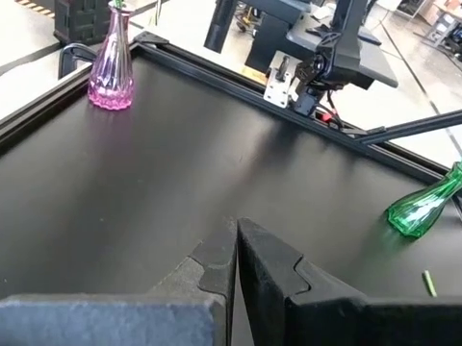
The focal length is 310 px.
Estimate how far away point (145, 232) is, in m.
0.35
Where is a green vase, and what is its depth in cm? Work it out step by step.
Position in the image: (414, 211)
Edge pixels: (397, 230), (461, 166)
Apparent size = √((461 − 397)² + (230 − 166)²) = 91 px
True size ≈ 12.9 cm
Distance = focal length × true size ÷ apparent size = 310 × 12.9 ÷ 91 = 43.9 cm
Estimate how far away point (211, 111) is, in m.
0.57
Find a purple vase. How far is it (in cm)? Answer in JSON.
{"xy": [111, 83], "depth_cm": 45.9}
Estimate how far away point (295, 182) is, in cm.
50.3
